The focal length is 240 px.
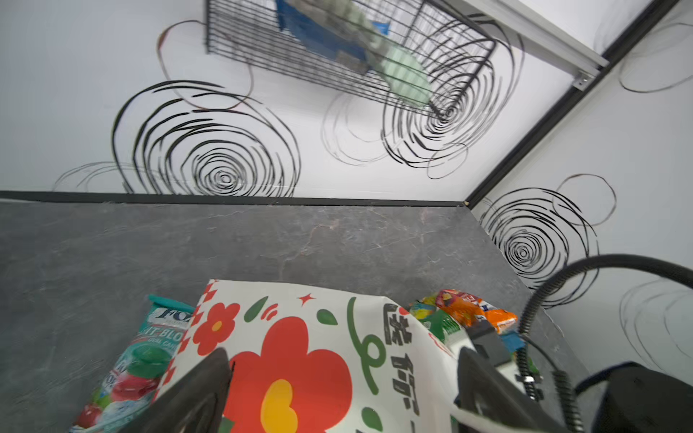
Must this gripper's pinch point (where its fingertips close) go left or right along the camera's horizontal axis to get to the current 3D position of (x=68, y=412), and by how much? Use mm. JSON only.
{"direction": "left", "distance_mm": 288}

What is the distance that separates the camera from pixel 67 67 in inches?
12.22

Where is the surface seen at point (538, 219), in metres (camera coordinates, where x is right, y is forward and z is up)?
(0.547, 0.681, 0.000)

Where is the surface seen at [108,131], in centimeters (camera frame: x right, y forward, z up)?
(-36.5, 37.5, 12.8)

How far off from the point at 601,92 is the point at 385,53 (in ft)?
2.202

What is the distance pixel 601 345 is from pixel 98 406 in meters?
0.915

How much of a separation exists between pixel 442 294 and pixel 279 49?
46.2cm

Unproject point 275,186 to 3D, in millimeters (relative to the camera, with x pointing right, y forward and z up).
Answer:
(-156, 548, 69)

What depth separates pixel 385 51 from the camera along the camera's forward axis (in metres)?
0.221

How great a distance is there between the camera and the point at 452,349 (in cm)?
23.1

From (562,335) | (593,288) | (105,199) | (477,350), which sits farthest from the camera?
(562,335)

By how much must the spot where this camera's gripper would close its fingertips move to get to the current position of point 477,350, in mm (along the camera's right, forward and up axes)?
(124, 131, -64)

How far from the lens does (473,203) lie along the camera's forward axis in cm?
83.2

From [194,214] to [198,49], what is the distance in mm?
246

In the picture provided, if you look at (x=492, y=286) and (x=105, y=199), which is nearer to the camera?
(x=105, y=199)

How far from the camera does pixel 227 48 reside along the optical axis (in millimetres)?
347

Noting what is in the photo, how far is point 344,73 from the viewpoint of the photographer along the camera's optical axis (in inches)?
16.52

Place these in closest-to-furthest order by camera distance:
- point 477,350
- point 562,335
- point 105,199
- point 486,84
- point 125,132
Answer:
point 477,350
point 125,132
point 105,199
point 486,84
point 562,335

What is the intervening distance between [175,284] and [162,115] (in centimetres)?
24.9

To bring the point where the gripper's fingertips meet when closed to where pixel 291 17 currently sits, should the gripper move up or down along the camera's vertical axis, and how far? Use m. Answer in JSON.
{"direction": "up", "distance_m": 0.249}

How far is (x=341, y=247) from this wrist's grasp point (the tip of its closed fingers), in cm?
41.7

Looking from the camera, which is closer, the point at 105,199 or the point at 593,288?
the point at 105,199

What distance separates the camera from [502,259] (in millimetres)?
690

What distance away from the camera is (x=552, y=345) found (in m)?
0.553

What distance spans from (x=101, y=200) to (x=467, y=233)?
83.3 centimetres

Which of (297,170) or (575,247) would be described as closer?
(297,170)

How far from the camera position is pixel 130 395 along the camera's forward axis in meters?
0.240
